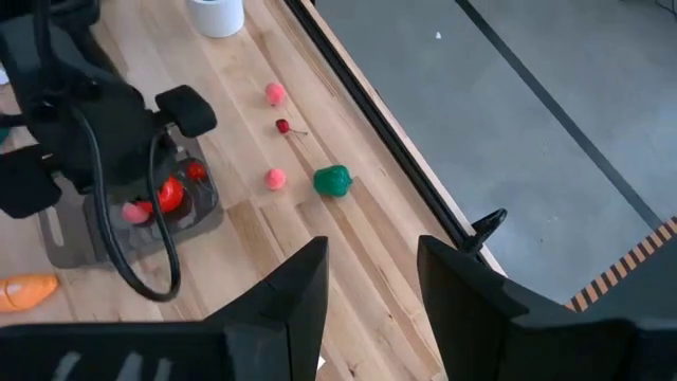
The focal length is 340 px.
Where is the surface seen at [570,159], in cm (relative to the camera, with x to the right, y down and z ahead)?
(111.2, -16.0, 167.9)

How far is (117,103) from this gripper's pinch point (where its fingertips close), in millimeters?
203

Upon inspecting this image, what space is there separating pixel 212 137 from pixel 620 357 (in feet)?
1.896

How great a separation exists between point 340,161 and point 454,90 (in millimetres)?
1399

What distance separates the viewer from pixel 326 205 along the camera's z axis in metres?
0.532

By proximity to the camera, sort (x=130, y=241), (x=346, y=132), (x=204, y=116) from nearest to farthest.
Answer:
(x=204, y=116), (x=130, y=241), (x=346, y=132)

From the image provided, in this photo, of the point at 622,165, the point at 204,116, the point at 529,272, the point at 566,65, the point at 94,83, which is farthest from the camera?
the point at 566,65

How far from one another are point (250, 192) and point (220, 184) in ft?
0.153

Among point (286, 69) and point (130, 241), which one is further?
point (286, 69)

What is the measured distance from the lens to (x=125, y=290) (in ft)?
1.492

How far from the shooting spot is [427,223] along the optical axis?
21.23 inches

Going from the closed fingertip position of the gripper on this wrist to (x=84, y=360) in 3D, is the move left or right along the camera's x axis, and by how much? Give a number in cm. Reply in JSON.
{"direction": "left", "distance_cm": 3.8}

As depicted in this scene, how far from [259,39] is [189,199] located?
326 mm

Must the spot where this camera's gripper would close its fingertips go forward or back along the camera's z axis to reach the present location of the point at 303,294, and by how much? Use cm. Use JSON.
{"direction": "back", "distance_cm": 4.0}

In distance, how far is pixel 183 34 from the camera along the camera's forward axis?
2.016ft

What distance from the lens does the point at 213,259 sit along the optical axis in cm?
48.3

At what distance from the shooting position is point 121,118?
22.6 centimetres

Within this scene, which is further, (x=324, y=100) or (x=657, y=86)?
(x=657, y=86)

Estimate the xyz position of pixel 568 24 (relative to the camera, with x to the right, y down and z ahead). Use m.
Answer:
(1.335, -0.998, 2.031)

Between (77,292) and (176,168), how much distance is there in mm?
206

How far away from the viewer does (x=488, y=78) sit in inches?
71.02

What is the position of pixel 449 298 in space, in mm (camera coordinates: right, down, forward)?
(24, 25, 80)

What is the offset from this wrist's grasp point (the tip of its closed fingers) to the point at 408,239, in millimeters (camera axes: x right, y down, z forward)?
(87, 55, 418)

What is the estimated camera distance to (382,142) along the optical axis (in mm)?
583

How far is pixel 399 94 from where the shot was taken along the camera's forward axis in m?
1.704

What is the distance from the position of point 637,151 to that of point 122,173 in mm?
2243

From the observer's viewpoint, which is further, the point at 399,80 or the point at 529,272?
the point at 399,80
